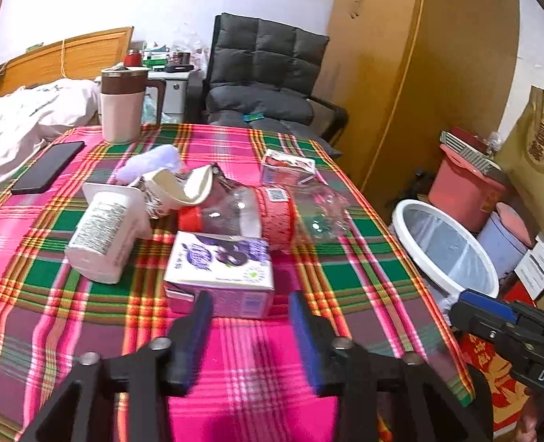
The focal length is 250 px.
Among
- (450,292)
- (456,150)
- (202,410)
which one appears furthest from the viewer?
(456,150)

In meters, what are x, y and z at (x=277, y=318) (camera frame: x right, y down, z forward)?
(0.005, 0.072, 0.172)

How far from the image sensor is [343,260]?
24.0cm

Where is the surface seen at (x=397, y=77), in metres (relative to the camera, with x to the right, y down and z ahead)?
(0.355, -0.396, 0.526)

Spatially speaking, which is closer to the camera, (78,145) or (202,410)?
(202,410)

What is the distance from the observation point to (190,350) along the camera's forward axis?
7.0 cm

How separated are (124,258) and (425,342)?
10.54 inches

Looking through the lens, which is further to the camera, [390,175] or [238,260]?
[390,175]

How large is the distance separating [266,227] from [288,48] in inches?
32.52

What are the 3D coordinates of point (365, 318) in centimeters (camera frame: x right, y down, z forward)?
(8.2, 8.2, 18.6)

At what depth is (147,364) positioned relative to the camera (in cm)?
5.8

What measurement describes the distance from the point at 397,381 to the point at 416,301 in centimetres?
19.2

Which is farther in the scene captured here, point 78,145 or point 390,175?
point 390,175

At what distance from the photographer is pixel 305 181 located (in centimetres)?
30.9

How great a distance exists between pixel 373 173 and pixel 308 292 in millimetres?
603

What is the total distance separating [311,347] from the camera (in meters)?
0.075

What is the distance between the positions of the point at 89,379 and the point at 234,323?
120 mm

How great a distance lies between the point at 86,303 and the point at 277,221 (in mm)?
162

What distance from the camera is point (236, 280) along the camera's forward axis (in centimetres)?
14.6

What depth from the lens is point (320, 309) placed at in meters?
0.186

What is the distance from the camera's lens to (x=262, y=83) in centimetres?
80.4

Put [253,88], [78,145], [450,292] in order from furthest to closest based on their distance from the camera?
[253,88]
[78,145]
[450,292]

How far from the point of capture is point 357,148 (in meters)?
0.733
